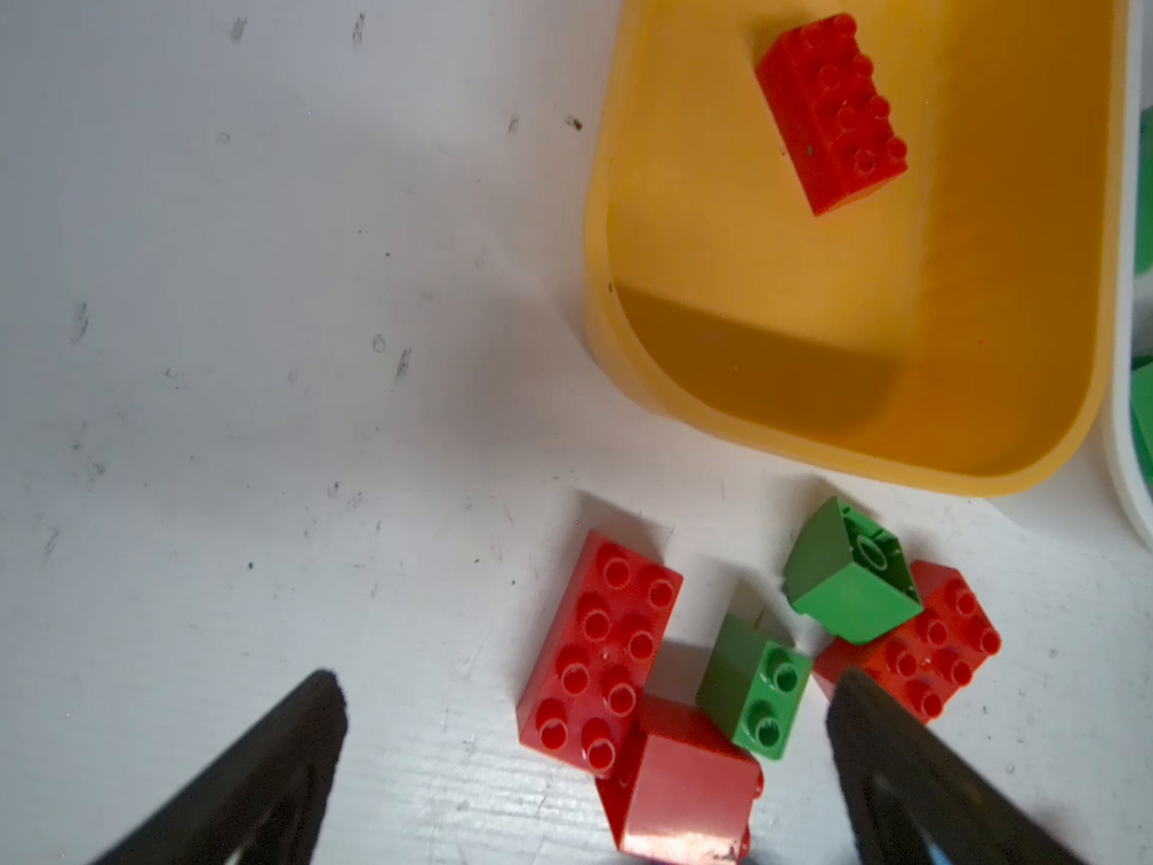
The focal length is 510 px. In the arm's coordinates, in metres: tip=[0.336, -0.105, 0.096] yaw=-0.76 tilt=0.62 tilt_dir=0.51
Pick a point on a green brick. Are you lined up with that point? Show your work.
Green brick: pixel (754, 684)
Where the gripper would land if lowered straight down: (527, 589)
Error right in the image: about 0.070 m
Error up in the image: about -0.026 m
Image right, in the arm's axes = (cos(yaw), sin(yaw)) = (cos(-0.76), sin(-0.76)) = (0.725, -0.689)
Image up, in the arm's axes = (-sin(yaw), cos(yaw)) = (0.689, 0.725)
Move = error right * image right + error up * image up = 0.070 * (0.725, -0.689) + (-0.026) * (0.689, 0.725) = (0.033, -0.067) m
Target = tip + move = (0.336, -0.105) + (0.033, -0.067) = (0.369, -0.172) m
Length of the move = sqrt(0.033^2 + (-0.067)^2) = 0.075 m
Lined up (within 0.02 m)? 0.075 >= 0.02, so no
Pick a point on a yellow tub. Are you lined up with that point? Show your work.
Yellow tub: pixel (889, 340)
Where the gripper would land if lowered straight down: (527, 589)
Error right in the image: about 0.149 m
Error up in the image: about 0.087 m
Image right, in the arm's axes = (cos(yaw), sin(yaw)) = (cos(-0.76), sin(-0.76)) = (0.725, -0.689)
Image up, in the arm's axes = (-sin(yaw), cos(yaw)) = (0.689, 0.725)
Move = error right * image right + error up * image up = 0.149 * (0.725, -0.689) + 0.087 * (0.689, 0.725) = (0.168, -0.040) m
Target = tip + move = (0.336, -0.105) + (0.168, -0.040) = (0.504, -0.145) m
Length of the move = sqrt(0.168^2 + (-0.040)^2) = 0.173 m
Lined up (within 0.02 m)? 0.173 >= 0.02, so no
